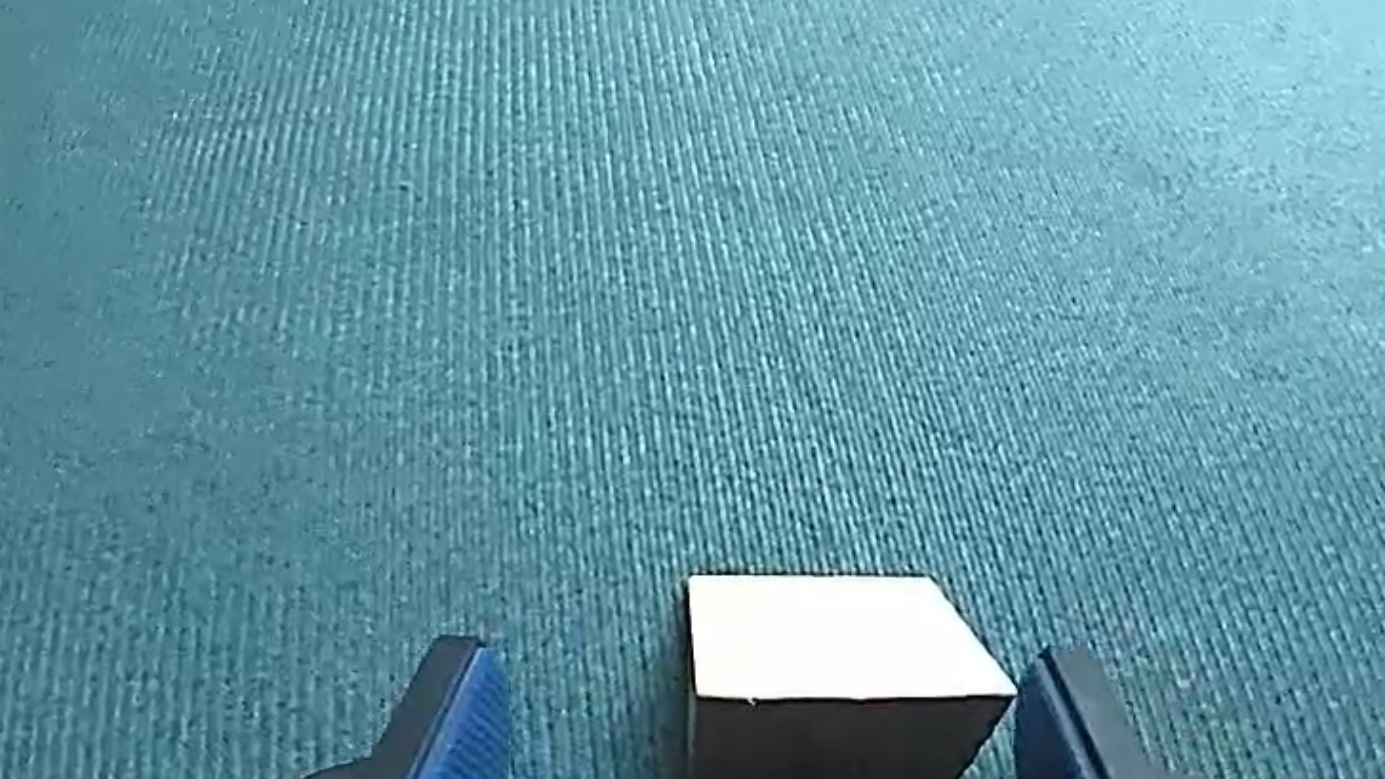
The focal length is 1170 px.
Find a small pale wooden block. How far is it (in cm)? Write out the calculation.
Location: (822, 680)
Edges: (692, 684), (1012, 684)
Size in the image = 1012 - 692 = 320 px
Actual size ≈ 3.0 cm
Depth = focal length · actual size / size in the image = 1170 · 3.0 / 320 = 11.0 cm
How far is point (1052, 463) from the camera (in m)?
0.151
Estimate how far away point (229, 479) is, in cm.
14.0
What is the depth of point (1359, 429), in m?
0.159
